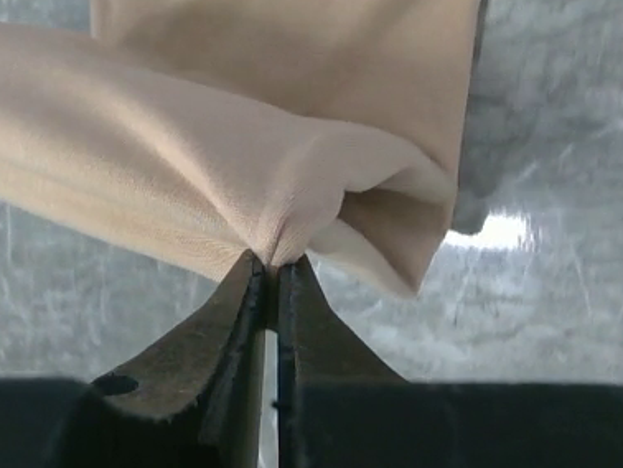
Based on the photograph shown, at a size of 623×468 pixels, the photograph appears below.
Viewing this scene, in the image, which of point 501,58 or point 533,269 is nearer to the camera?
point 501,58

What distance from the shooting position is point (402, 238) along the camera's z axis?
26.1 centimetres

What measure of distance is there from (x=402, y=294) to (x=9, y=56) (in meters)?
0.169

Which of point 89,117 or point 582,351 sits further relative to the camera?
point 582,351

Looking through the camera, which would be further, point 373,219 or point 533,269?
point 533,269

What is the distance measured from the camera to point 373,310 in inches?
13.32

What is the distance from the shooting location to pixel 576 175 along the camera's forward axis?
267 mm

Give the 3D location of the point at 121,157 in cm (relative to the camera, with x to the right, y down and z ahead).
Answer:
(-4.9, -2.0, 16.4)

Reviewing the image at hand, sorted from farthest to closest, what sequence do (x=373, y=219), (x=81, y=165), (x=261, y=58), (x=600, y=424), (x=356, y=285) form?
1. (x=356, y=285)
2. (x=261, y=58)
3. (x=373, y=219)
4. (x=81, y=165)
5. (x=600, y=424)

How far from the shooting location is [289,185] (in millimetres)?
141

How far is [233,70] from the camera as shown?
317mm

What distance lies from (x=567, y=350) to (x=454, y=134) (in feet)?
0.354

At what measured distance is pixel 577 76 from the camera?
25.5 cm

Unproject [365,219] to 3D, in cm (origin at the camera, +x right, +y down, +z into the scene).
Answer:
(2.0, -0.6, 25.0)

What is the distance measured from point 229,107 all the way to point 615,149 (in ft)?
0.547

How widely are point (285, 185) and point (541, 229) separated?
17.5 centimetres

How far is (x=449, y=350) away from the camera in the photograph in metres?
0.322

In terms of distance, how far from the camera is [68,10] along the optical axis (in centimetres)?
38.9

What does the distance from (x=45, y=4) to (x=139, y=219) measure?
0.298 meters

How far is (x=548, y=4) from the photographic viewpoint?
25.2cm

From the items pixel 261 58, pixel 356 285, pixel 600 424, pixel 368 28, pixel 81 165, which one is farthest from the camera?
pixel 356 285

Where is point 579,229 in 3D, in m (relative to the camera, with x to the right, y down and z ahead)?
(0.112, -0.002, 0.273)

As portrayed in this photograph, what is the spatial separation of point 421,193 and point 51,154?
140 mm
